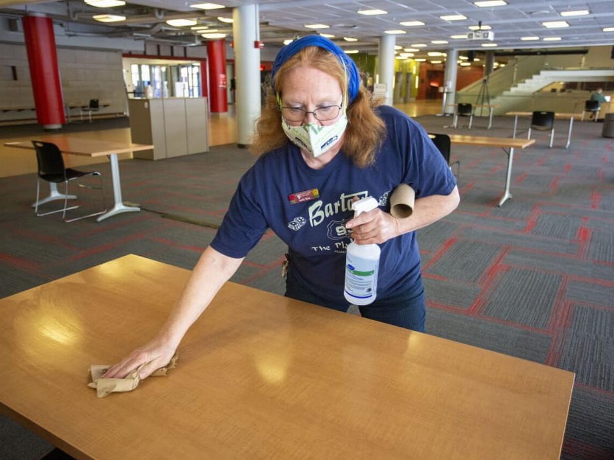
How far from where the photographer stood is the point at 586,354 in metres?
2.53

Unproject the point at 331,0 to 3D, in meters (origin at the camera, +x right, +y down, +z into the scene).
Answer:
(0.49, -4.52, 9.57)

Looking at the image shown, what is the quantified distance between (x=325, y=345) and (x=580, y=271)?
3.16 meters

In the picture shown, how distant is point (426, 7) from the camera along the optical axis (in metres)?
10.4

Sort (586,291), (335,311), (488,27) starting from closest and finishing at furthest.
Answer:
(335,311), (586,291), (488,27)

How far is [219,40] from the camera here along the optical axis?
1865cm

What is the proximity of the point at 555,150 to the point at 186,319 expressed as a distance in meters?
10.5

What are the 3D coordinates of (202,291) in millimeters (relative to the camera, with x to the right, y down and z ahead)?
(-268, 157, 1251)

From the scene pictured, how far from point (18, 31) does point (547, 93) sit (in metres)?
18.7

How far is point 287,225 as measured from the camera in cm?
137

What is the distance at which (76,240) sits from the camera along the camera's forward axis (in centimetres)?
439

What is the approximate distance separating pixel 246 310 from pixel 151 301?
0.97 ft

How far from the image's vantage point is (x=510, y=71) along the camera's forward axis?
21.6m

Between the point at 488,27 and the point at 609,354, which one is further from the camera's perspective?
the point at 488,27

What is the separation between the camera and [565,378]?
1045mm

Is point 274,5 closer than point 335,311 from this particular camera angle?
No

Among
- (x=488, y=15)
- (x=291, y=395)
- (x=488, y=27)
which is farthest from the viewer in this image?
(x=488, y=27)

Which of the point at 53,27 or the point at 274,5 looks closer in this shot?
the point at 274,5

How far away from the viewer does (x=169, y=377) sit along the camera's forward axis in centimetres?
110

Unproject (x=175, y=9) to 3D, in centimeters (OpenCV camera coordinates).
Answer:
(-292, -488, 1081)

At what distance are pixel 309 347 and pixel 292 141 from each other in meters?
0.55

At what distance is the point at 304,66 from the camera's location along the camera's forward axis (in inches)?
46.6

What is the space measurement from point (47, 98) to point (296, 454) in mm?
14292
